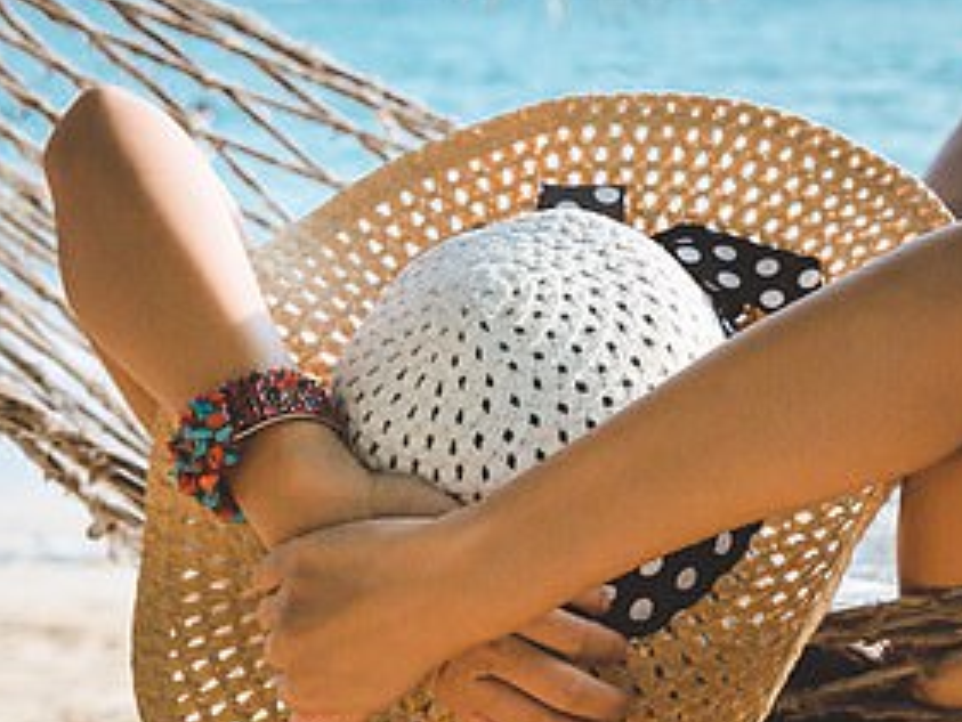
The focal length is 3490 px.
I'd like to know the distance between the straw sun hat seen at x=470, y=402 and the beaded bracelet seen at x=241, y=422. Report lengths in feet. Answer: The real-world distance between the straw sun hat seen at x=470, y=402 and the beaded bracelet seen at x=241, y=422 is approximately 0.3 ft.
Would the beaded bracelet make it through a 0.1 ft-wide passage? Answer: No
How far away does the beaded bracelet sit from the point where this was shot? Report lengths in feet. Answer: Seen from the camera, the beaded bracelet lies at a depth of 5.0 ft.
